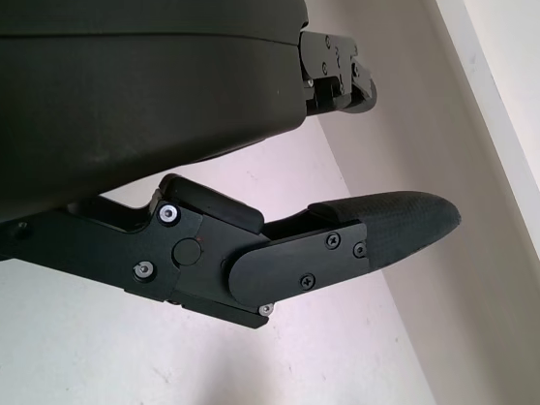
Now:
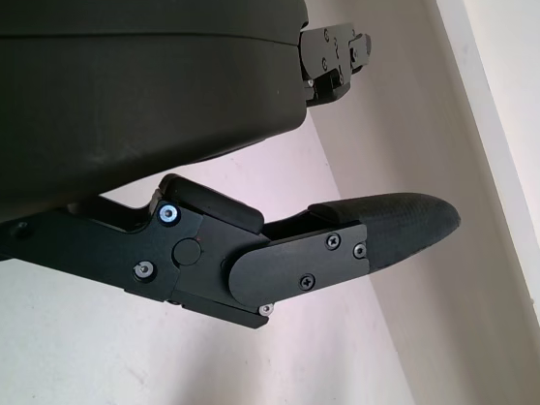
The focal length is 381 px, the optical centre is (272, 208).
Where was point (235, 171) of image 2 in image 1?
[252, 184]
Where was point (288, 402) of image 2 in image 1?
out of view
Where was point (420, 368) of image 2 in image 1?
[447, 383]
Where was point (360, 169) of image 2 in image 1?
[375, 181]
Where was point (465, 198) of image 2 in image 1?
[483, 206]
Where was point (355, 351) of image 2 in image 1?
[377, 362]
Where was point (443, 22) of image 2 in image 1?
[450, 36]
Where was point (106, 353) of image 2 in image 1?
[133, 352]
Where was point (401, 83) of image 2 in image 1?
[411, 96]
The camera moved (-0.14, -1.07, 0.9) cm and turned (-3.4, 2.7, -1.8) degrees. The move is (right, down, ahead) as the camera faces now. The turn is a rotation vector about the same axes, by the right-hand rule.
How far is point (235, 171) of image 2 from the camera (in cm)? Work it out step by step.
Same point in image 1: (252, 184)
Lens distortion: small
With the camera's turn undone = (252, 184) rotated by (3.4, -2.7, 1.8) degrees = (235, 160)
Shift in y = 160 − 171 = -11 px
Pixels from centre = 160 − 208 = -48 px
Depth = (focal length × move down − pixels from centre × move ahead) / shift = (381 × (-1.07) − (-48) × 0.9) / (-11) = (-407.67 − (-43.2)) / (-11) = -364.47 / (-11) = 33.1 cm
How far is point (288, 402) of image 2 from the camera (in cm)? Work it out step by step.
Same point in image 1: out of view, so can't triangulate
Depth by eye ≈ 28.1 cm
